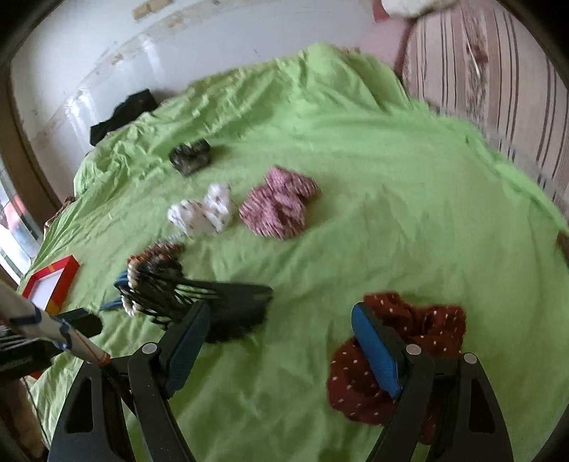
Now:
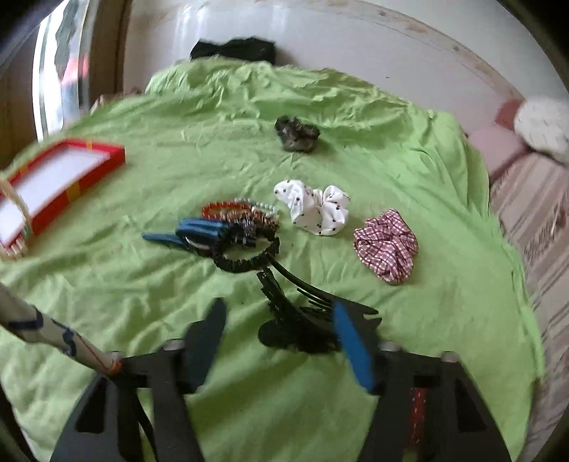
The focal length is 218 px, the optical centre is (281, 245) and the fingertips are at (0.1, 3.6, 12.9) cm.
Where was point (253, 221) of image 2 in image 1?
[162, 256]
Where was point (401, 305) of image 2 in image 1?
[308, 254]
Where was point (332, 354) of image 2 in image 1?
[245, 337]
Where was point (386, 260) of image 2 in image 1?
[269, 221]
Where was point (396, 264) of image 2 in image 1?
[281, 218]
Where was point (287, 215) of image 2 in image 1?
[185, 234]
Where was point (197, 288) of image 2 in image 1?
[140, 331]
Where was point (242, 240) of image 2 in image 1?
[152, 277]
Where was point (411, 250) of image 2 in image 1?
[305, 193]
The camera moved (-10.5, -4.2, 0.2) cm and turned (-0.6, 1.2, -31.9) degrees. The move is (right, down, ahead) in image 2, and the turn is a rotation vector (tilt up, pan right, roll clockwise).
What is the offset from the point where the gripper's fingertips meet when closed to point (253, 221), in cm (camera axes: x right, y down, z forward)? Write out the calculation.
Match in image 1: (162, 256)
Lens distortion: too large to triangulate
Depth ≈ 21.1 cm
Right of the camera = (x - centre x) · depth / focal length = (253 - 281) · 21.1 / 218 = -2.7 cm
Down from the camera = (y - centre y) · depth / focal length = (221 - 245) · 21.1 / 218 = -2.3 cm
Offset = (right, down, depth) - fingertips = (-2.7, -2.3, 21.1) - (0.1, 3.6, 12.9) = (-2.8, -5.9, 8.2) cm
Between the fingers? no
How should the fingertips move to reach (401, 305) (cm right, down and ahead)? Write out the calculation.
Match in image 1: (308, 254)
Lens distortion: too large to triangulate
Depth ≈ 18.6 cm
Right of the camera ≈ 11.8 cm
Down from the camera ≈ 6.0 cm
Offset = (right, down, depth) - fingertips = (11.8, 6.0, 18.6) - (0.1, 3.6, 12.9) = (11.7, 2.4, 5.7) cm
Between the fingers? no
